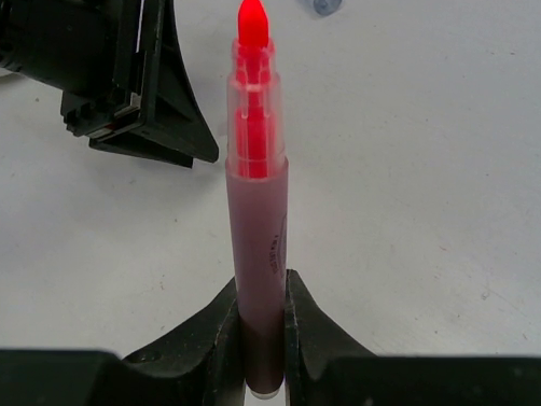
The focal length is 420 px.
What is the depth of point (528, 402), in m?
0.03
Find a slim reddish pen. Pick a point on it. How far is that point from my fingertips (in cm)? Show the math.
Where the fingertips would meet: pixel (267, 280), depth: about 14.9 cm
Slim reddish pen: pixel (255, 163), depth: about 7.0 cm
Ahead = object depth - fingertip depth = 7.0 - 14.9 = -7.9 cm
Right of the fingertips: about 0.1 cm
Down from the fingertips: about -2.8 cm
Distance = sqrt(ahead^2 + right^2 + down^2) = sqrt((-7.9)^2 + 0.1^2 + (-2.8)^2) = 8.4 cm
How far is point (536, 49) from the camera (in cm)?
34.6
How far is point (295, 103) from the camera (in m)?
0.38
